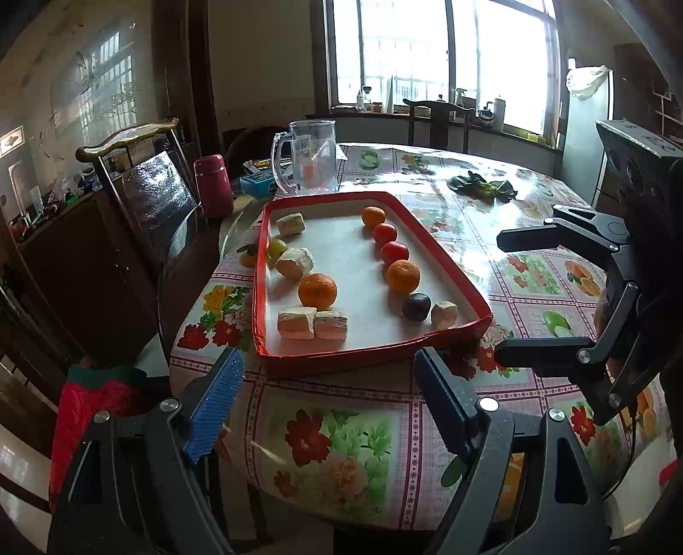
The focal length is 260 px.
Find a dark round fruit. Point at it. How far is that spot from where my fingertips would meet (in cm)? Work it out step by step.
Where the fingertips would meet: pixel (327, 349), depth: about 13.1 cm
Dark round fruit: pixel (416, 307), depth: about 22.7 cm
Forward = object depth - fingertip depth = 22.7 - 13.1 = 9.6 cm
Right of the fingertips: about 8.0 cm
Down from the fingertips: about -1.1 cm
Total distance = sqrt(forward^2 + right^2 + down^2) = sqrt(9.6^2 + 8.0^2 + (-1.1)^2) = 12.5 cm
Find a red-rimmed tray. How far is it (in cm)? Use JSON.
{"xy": [371, 354], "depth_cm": 18.7}
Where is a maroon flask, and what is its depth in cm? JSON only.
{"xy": [213, 185], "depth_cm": 48.0}
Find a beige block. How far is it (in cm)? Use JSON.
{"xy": [444, 315], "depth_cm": 21.8}
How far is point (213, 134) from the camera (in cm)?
153.8
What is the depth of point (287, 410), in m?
0.180
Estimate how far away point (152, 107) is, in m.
1.101
